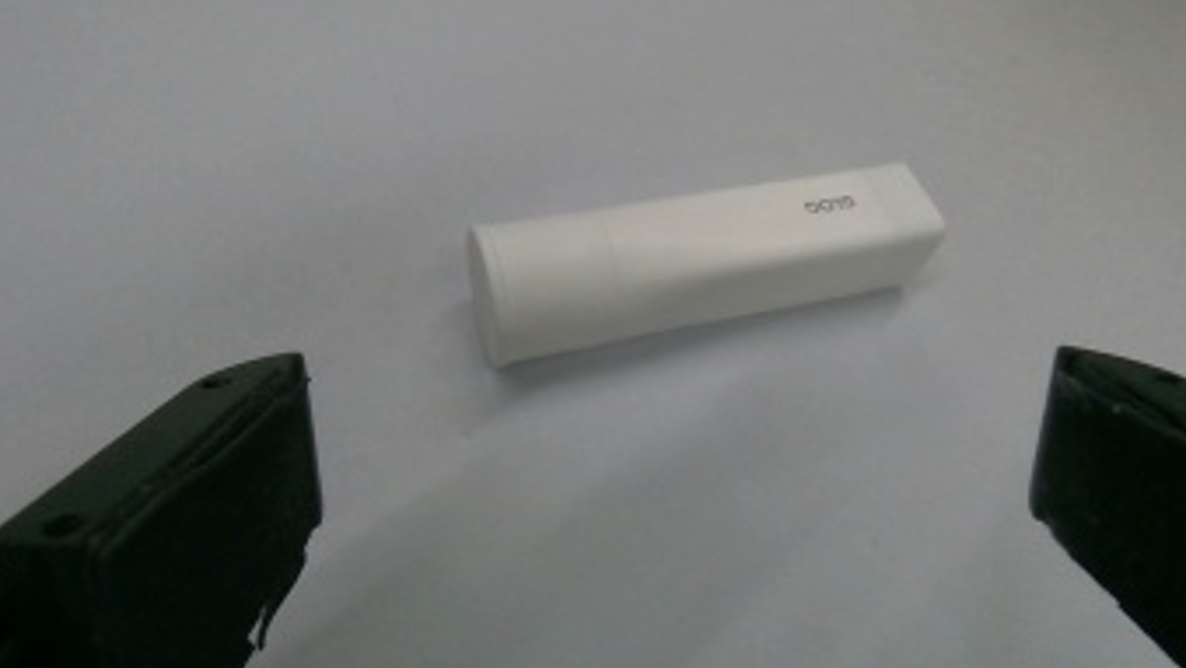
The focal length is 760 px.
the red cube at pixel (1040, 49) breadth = Not in this picture
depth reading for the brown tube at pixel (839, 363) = No brown tube in view
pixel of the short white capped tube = (704, 260)
